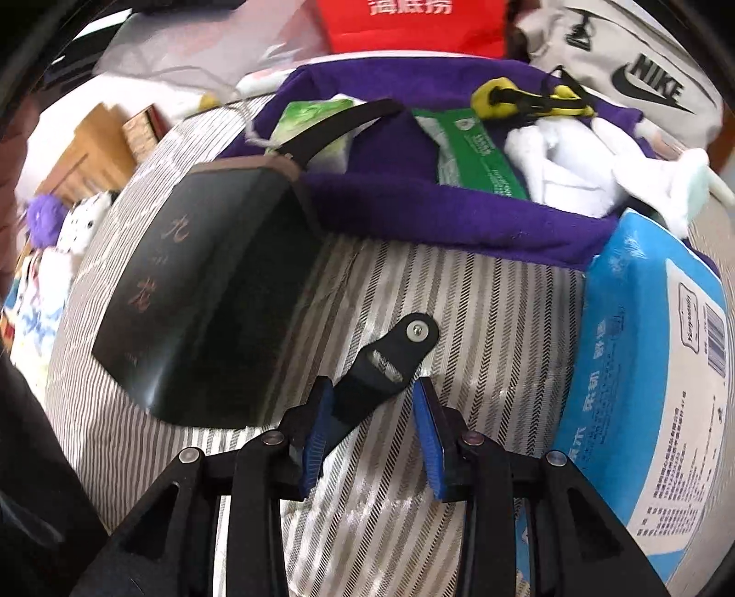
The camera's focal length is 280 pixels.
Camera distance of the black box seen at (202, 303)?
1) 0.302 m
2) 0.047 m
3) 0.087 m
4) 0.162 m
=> 3) 0.087 m
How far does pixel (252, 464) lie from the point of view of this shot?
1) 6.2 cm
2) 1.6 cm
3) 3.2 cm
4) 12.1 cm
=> 1) 6.2 cm
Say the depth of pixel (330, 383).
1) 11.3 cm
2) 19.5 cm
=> 1) 11.3 cm
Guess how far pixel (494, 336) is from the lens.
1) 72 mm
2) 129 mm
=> 2) 129 mm
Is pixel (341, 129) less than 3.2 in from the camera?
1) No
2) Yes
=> 1) No
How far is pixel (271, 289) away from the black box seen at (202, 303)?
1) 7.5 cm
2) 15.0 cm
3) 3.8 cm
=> 3) 3.8 cm
